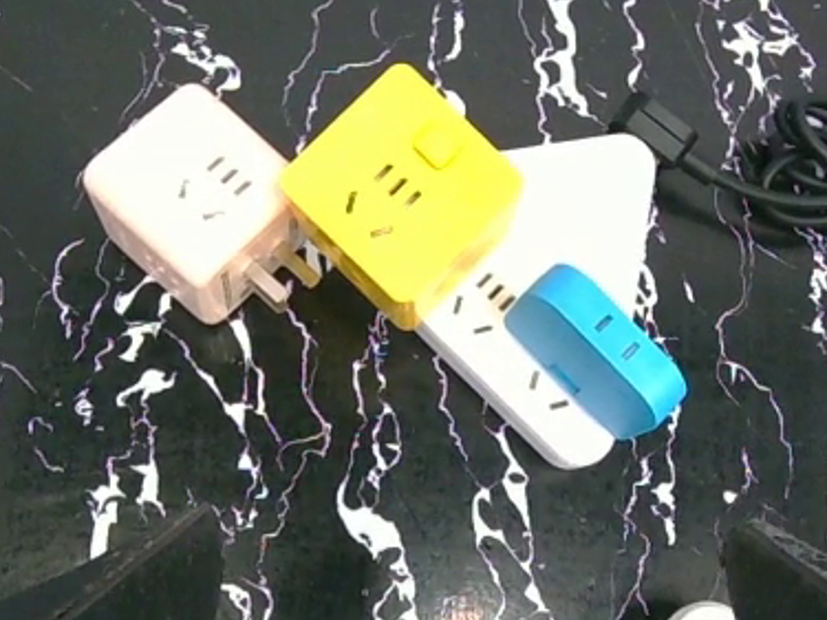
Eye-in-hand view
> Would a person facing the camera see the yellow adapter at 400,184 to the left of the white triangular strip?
No
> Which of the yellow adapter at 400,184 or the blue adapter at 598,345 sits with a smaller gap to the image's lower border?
The blue adapter
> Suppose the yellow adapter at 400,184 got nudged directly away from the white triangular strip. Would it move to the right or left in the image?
Left
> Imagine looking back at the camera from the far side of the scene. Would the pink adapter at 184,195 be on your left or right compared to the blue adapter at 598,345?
Right
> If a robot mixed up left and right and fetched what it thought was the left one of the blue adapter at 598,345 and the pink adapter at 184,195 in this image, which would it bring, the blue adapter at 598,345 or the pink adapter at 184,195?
The blue adapter
